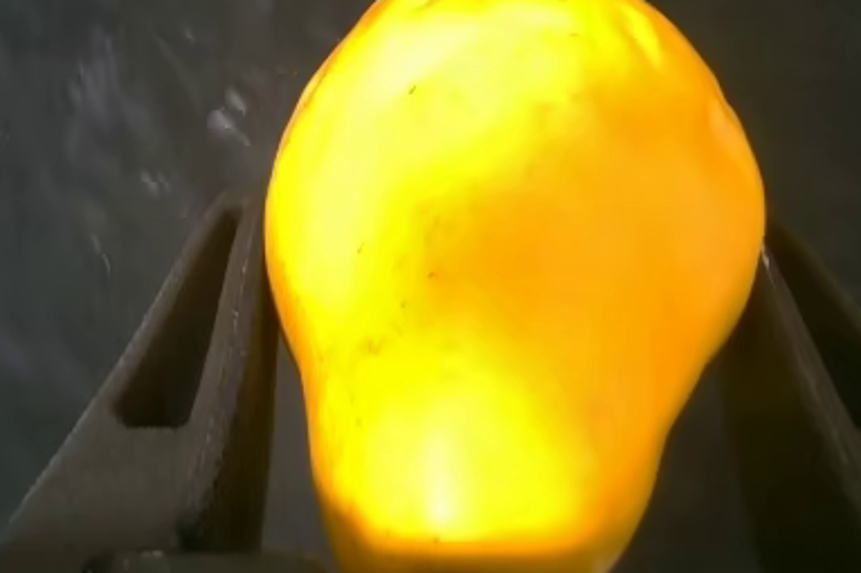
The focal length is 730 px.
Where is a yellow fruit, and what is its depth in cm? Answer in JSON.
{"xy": [518, 201], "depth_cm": 7.1}
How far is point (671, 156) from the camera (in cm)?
7.8
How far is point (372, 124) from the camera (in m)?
0.08
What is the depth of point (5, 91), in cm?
16.1
